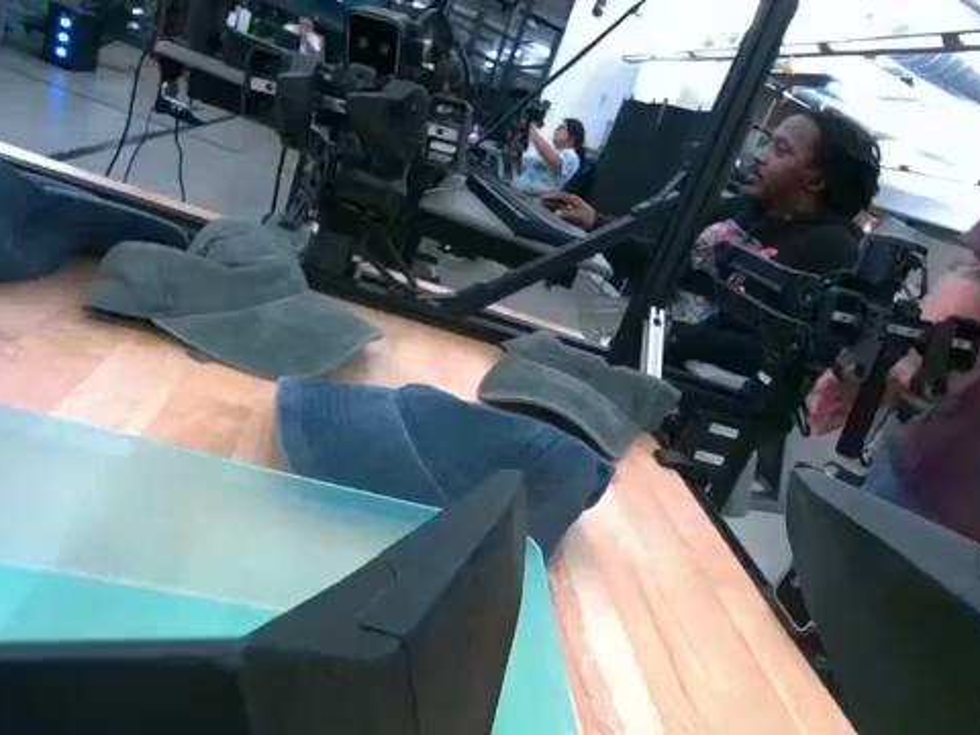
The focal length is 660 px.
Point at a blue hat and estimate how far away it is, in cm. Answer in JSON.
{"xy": [411, 446], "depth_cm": 40.9}
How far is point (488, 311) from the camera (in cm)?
82.2
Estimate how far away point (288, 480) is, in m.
0.292
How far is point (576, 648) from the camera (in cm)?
36.1
